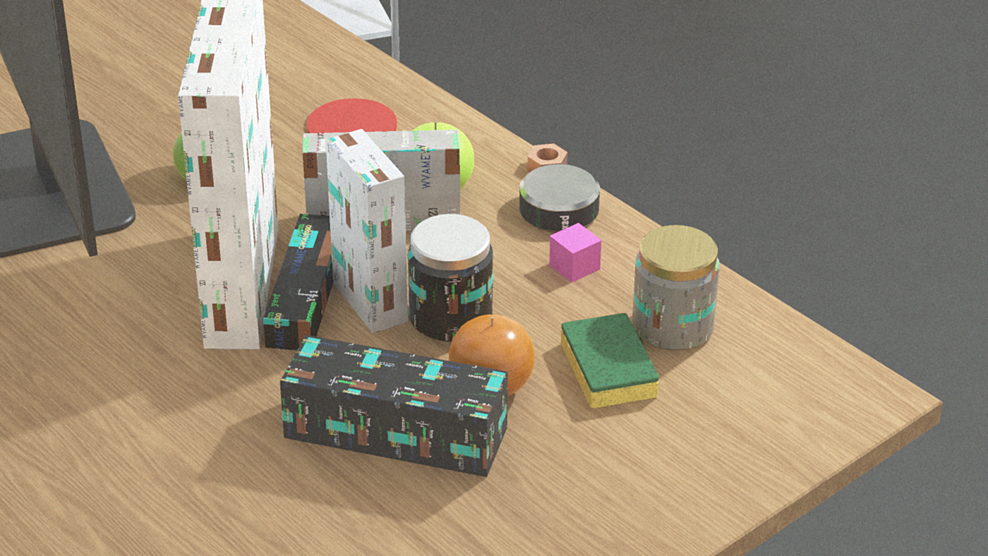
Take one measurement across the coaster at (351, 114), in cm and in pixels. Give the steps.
Real size ≈ 9.6 cm
Opposite edges: (309, 116), (393, 114)
Size in the image = √((393 − 309)² + (116 − 114)²) = 84 px
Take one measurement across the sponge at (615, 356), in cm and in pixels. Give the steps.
Real size ≈ 7.2 cm
Opposite edges: (576, 375), (642, 344)
Size in the image = √((642 − 576)² + (375 − 344)²) = 73 px
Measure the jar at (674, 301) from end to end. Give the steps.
Real size ≈ 12.1 cm
Opposite edges: (672, 349), (679, 225)
Size in the image = √((679 − 672)² + (349 − 225)²) = 124 px
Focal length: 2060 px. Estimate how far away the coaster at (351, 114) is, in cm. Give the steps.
Distance = focal length × real size ÷ size in the image = 2060 × 9.6 ÷ 84 = 235.4 cm
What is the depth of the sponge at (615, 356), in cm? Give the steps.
Distance = focal length × real size ÷ size in the image = 2060 × 7.2 ÷ 73 = 203.2 cm
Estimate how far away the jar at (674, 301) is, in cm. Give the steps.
Distance = focal length × real size ÷ size in the image = 2060 × 12.1 ÷ 124 = 201.0 cm
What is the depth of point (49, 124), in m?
1.982
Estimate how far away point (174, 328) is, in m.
2.035
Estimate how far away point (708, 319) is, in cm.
200.1
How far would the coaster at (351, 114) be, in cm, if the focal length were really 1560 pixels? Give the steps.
Distance = focal length × real size ÷ size in the image = 1560 × 9.6 ÷ 84 = 178.3 cm
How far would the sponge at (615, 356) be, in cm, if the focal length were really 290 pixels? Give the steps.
Distance = focal length × real size ÷ size in the image = 290 × 7.2 ÷ 73 = 28.6 cm
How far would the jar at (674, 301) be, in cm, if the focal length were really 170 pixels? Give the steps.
Distance = focal length × real size ÷ size in the image = 170 × 12.1 ÷ 124 = 16.6 cm
